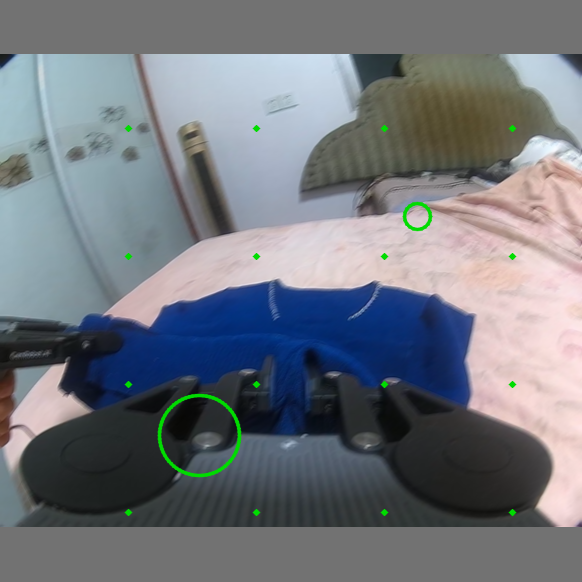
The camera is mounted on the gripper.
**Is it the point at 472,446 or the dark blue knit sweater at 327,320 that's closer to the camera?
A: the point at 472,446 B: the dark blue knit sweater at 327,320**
A

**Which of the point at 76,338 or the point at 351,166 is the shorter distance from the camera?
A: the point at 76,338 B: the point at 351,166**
A

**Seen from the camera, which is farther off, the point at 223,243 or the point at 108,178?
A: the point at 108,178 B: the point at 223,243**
A

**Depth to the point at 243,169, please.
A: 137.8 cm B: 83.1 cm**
A

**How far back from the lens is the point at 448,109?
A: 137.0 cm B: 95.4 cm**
B

